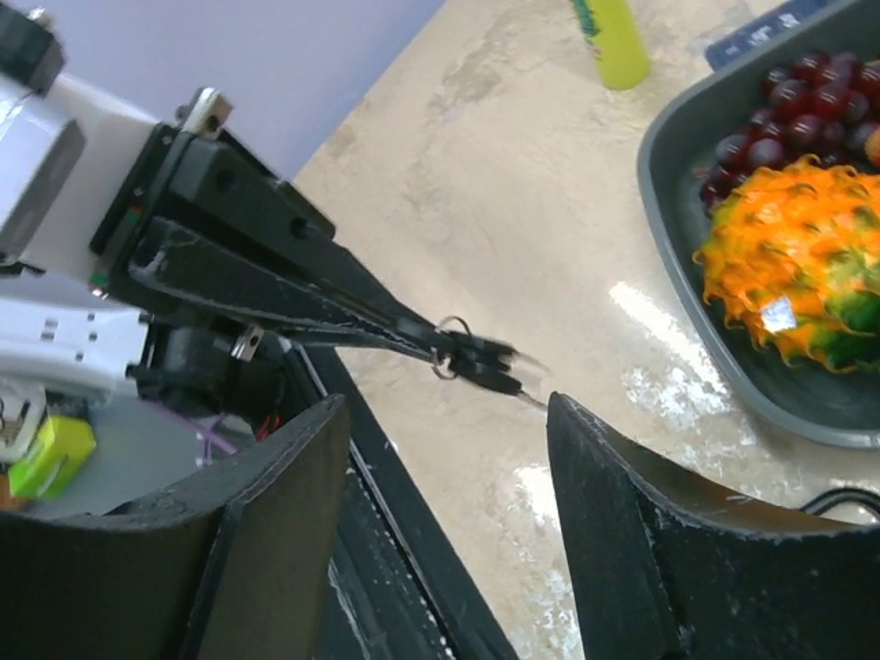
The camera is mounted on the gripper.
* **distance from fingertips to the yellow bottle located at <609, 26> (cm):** 39
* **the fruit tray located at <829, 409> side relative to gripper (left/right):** right
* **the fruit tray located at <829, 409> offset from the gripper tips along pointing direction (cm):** 9
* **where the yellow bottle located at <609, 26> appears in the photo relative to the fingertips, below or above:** above
